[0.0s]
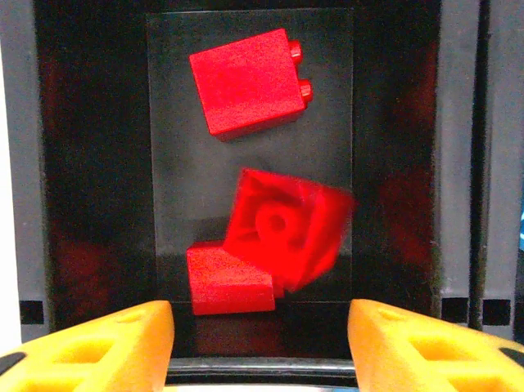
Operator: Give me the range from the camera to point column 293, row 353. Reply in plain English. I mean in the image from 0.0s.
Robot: That's 4.8 inches.
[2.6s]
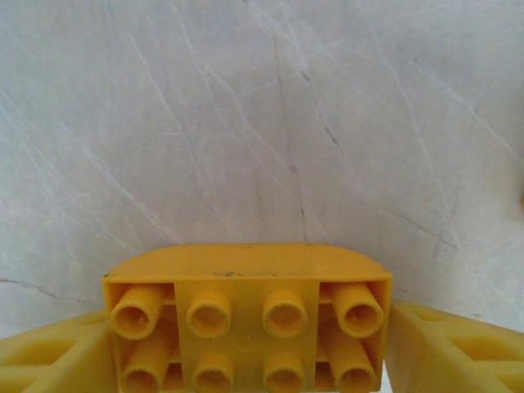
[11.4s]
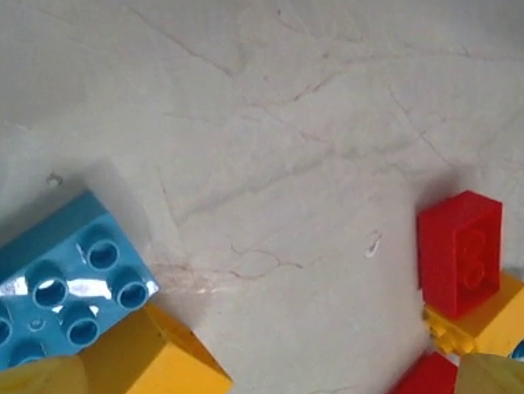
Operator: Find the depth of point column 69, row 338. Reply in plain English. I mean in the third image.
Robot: About 5.7 inches.
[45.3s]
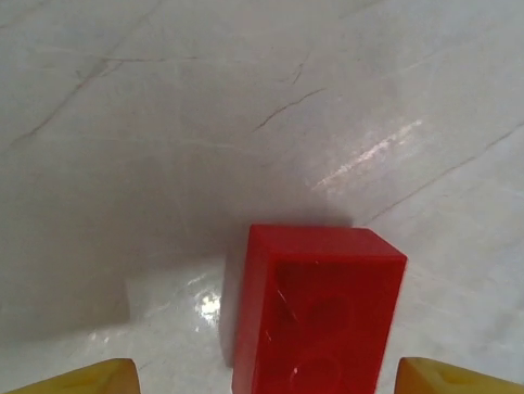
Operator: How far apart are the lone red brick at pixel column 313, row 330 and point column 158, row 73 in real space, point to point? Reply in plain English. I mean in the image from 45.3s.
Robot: Best guess: 2.6 inches.
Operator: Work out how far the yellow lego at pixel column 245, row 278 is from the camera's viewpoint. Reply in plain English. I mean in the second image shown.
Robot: Close to 2.7 inches.
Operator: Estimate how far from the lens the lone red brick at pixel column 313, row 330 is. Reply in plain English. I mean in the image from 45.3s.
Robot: It's 3.7 inches away.
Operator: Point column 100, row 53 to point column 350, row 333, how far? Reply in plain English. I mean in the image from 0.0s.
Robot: Roughly 4.9 inches in a straight line.
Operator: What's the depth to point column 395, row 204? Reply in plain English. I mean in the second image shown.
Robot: Depth: 3.3 inches.
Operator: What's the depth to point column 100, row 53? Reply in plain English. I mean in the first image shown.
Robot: 4.4 inches, roughly.
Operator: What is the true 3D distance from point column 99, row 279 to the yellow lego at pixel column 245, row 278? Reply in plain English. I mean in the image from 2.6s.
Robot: Estimated: 1.9 inches.
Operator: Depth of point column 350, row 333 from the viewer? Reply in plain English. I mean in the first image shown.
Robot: About 3.6 inches from the camera.
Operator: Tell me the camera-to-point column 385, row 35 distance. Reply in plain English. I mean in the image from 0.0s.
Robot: Approximately 4.4 inches.
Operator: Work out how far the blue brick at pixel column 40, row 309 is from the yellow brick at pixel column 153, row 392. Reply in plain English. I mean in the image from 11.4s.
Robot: I get 1.6 inches.
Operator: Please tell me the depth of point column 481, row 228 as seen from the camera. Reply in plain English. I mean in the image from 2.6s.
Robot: Somewhere near 3.4 inches.
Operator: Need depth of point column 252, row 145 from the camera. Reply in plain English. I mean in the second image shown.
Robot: 3.2 inches, roughly.
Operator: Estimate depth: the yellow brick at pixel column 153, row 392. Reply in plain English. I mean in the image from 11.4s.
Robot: I'd estimate 6.2 inches.
